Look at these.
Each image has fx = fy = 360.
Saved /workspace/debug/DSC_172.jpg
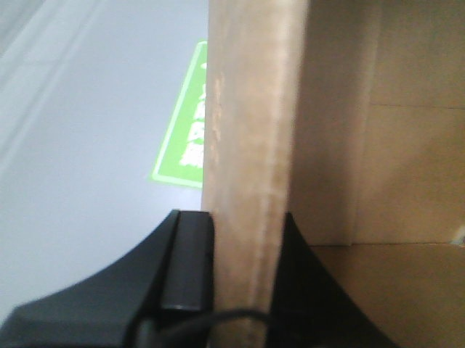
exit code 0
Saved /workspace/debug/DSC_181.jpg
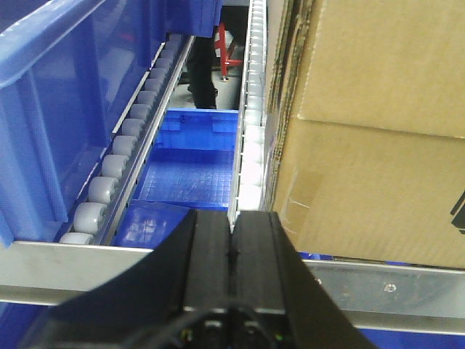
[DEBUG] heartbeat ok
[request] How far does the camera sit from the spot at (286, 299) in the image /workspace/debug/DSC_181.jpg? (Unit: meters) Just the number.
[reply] 0.072
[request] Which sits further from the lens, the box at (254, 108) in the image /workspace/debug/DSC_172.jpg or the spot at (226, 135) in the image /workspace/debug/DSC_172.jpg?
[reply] spot at (226, 135) in the image /workspace/debug/DSC_172.jpg
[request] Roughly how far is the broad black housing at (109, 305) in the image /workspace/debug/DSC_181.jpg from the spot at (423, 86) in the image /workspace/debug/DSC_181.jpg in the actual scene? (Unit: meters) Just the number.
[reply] 0.181
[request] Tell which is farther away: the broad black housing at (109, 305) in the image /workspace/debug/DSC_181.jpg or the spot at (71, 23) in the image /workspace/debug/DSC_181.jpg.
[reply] spot at (71, 23) in the image /workspace/debug/DSC_181.jpg
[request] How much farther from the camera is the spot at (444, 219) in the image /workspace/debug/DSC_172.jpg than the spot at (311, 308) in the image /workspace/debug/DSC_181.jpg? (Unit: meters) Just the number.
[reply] 0.276
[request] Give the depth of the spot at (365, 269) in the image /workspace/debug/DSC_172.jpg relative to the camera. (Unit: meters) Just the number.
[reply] 0.318
